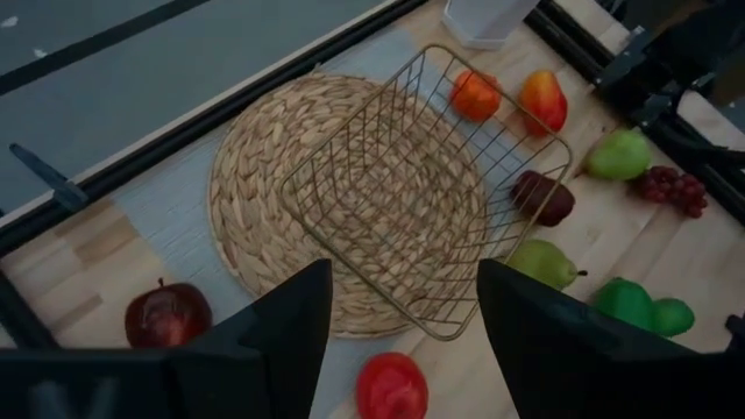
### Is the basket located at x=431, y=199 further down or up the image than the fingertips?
The basket located at x=431, y=199 is further up in the image.

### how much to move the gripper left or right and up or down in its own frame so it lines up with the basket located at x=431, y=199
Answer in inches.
The gripper should go 2.6 in to the right and 4.2 in down.

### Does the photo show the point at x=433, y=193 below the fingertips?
No.

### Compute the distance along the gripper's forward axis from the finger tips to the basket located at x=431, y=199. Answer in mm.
Approx. 404 mm.

